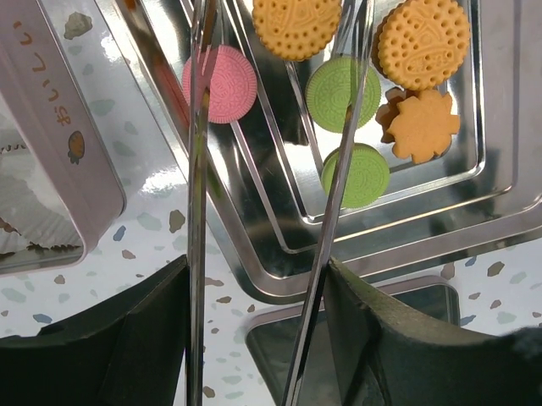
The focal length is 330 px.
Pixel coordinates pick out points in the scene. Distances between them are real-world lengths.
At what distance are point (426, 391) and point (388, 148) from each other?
0.613 feet

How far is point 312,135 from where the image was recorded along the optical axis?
216 mm

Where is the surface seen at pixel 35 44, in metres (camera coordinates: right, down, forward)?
(-0.126, -0.084, 0.171)

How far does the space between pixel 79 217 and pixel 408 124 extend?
198 millimetres

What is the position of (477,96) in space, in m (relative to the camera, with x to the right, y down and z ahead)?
(0.126, -0.069, 0.206)

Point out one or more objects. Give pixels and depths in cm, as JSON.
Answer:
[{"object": "pink cookie", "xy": [222, 82], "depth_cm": 19.3}, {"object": "long box", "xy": [51, 128], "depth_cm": 17.3}]

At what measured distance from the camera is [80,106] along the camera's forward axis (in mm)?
199

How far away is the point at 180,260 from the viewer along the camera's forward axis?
5.20 inches

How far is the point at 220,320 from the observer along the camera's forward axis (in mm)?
295

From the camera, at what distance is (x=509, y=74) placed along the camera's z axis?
0.199 m

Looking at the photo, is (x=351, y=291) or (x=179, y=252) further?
(x=179, y=252)

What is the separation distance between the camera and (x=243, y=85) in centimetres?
19.4

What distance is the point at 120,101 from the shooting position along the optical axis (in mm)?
204

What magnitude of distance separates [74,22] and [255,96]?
0.108 meters

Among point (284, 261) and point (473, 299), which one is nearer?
point (284, 261)

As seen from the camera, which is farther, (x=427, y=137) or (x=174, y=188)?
(x=174, y=188)

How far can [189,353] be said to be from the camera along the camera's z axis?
135 mm
